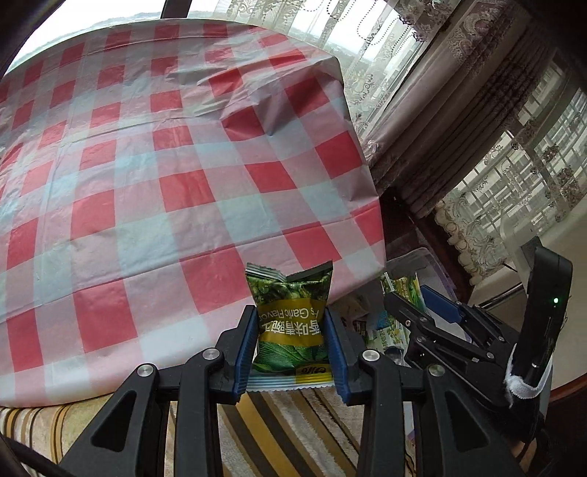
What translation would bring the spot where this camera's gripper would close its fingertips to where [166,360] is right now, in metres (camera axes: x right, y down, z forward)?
(-0.094, 0.046, 0.010)

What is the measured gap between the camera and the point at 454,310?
0.539 feet

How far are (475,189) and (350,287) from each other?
1.641 meters

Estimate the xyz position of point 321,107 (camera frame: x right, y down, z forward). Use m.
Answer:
(0.047, -0.217, 0.284)

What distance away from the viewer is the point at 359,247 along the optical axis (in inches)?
11.10

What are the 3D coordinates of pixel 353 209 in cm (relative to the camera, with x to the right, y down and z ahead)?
(8.8, -6.2, 30.4)

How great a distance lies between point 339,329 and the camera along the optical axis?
0.095m

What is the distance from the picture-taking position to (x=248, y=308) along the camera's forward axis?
113 millimetres

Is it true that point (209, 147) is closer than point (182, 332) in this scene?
No

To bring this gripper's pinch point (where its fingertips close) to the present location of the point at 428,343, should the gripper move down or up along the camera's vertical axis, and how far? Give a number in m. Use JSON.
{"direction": "down", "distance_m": 0.022}

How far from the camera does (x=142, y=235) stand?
183mm

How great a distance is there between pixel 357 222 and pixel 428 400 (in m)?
0.266

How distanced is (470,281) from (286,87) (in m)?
1.864

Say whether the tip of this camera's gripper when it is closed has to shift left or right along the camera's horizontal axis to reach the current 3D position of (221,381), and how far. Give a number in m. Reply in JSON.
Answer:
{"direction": "left", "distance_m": 0.023}

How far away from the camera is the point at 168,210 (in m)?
0.206

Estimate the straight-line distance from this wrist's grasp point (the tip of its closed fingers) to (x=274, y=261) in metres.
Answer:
0.098

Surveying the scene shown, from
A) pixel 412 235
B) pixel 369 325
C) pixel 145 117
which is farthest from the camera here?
pixel 412 235

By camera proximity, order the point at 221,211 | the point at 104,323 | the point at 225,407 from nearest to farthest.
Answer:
the point at 225,407 < the point at 104,323 < the point at 221,211

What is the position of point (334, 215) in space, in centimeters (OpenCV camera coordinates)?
(5.8, -5.0, 29.1)

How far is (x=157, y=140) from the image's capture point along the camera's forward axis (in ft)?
0.804

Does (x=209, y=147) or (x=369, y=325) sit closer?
(x=209, y=147)

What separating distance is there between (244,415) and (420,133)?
1.201m

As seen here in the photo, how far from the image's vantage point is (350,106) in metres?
0.832

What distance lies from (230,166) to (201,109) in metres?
0.147

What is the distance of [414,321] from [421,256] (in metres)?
0.327

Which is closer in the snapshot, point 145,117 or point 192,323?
point 192,323

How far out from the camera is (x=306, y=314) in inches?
4.26
